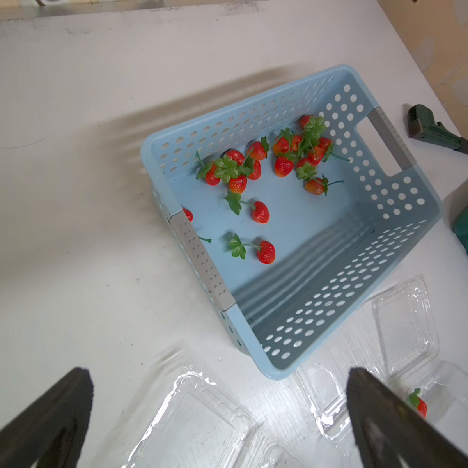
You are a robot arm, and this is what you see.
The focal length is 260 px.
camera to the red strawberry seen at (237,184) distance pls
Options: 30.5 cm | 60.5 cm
30.5 cm
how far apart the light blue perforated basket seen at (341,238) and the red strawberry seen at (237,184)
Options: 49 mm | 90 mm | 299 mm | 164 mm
164 mm
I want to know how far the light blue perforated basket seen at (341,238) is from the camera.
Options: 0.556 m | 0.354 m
0.354 m
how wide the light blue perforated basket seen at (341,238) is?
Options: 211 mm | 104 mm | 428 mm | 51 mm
211 mm
